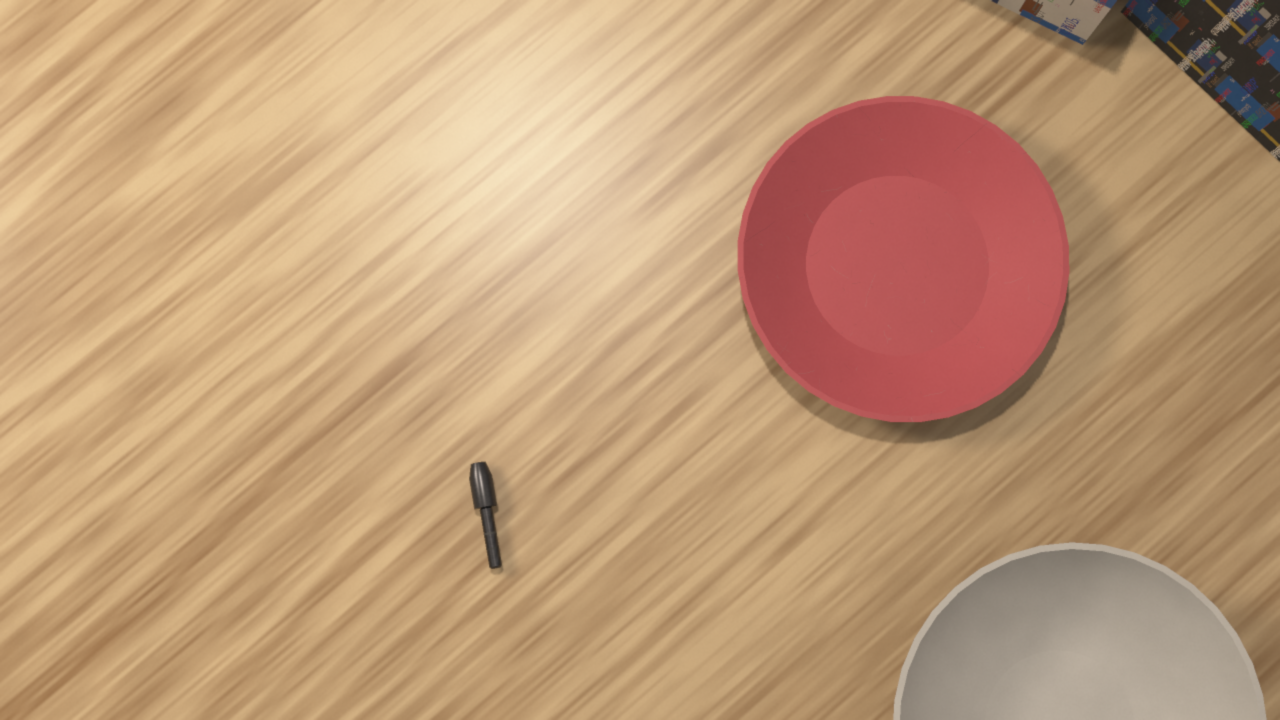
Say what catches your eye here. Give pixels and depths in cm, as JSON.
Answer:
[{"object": "plate", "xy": [903, 259], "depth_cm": 92.6}]

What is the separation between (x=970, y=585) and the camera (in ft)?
2.83

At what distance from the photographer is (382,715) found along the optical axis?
898 mm

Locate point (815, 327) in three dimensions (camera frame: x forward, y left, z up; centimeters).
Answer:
(91.7, -8.6, 1.6)

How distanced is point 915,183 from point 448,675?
33.3cm

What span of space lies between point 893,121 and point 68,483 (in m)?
0.44

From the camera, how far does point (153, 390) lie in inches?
36.21

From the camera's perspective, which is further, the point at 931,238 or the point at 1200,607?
the point at 931,238

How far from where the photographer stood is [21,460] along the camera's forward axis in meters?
0.92

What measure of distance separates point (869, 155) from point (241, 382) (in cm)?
33.0

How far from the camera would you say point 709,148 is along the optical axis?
93.8 cm

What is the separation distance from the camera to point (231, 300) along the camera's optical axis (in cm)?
92.6

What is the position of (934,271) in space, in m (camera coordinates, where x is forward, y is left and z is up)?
(0.925, -0.146, 0.044)

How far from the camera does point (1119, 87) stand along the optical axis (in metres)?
0.94

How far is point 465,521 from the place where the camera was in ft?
2.99

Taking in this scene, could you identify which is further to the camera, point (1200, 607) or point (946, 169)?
point (946, 169)

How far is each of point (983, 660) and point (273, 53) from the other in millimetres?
463
